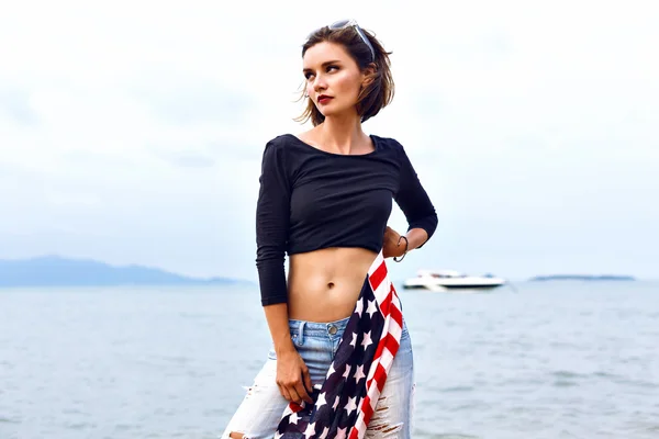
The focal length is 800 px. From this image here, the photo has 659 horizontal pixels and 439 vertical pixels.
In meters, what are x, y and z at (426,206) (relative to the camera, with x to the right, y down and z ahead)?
(0.37, -0.05, 3.07)

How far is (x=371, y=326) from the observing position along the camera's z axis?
249cm

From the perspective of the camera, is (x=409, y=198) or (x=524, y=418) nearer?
(x=409, y=198)

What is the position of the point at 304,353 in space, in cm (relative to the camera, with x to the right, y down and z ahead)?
(-8, 41, 247)

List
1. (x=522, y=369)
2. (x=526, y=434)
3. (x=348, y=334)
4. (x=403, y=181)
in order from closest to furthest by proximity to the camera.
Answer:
(x=348, y=334)
(x=403, y=181)
(x=526, y=434)
(x=522, y=369)

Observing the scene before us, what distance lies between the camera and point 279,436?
245cm

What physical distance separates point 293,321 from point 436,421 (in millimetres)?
7226

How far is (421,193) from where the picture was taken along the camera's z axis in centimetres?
301

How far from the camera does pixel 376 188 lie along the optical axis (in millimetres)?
2602

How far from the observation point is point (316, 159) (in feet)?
8.24

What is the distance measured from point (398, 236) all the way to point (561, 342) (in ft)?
65.3

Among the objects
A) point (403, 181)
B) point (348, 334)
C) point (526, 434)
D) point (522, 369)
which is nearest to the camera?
point (348, 334)

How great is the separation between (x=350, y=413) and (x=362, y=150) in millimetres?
849

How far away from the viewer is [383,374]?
2502 millimetres

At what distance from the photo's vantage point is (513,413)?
392 inches

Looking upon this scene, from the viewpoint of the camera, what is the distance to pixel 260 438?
243cm

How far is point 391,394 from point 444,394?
9339 mm

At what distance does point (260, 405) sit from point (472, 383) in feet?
35.6

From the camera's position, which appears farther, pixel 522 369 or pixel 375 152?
pixel 522 369

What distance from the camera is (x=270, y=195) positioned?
2.45 meters

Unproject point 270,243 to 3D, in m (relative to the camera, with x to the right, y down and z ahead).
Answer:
(-0.18, 0.07, 2.42)

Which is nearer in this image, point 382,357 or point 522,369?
point 382,357

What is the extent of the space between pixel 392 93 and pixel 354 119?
0.18m
